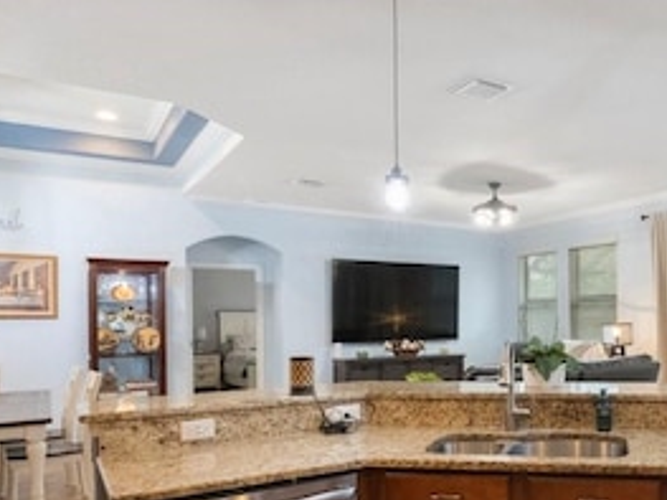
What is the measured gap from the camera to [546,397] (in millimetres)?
2702

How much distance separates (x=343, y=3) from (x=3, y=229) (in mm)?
4948

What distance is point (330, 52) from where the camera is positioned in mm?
3348

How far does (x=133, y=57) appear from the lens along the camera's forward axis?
3.64 m

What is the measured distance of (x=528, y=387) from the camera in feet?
9.22

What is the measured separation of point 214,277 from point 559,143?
6463mm

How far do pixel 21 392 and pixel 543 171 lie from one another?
189 inches

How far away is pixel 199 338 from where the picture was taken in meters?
9.87

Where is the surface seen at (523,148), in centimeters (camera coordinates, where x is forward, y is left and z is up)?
(480, -144, 76)

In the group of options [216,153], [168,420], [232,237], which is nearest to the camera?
[168,420]

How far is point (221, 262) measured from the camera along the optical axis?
26.6 ft

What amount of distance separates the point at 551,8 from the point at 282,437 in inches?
82.7

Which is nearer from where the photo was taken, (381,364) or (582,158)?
(582,158)

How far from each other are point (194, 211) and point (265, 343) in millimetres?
1616

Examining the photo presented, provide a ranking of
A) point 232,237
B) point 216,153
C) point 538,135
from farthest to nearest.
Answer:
point 232,237 → point 216,153 → point 538,135

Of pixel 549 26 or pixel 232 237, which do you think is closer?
pixel 549 26

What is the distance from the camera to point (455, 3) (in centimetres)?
271

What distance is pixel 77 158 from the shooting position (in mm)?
6892

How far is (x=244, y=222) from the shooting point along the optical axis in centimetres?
761

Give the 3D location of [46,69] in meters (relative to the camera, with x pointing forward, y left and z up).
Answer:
(3.87, 1.33, 0.87)

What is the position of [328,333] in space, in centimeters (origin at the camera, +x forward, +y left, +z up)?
(787, -2, -100)

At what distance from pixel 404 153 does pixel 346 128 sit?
67 centimetres

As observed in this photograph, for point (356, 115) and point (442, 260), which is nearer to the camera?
point (356, 115)
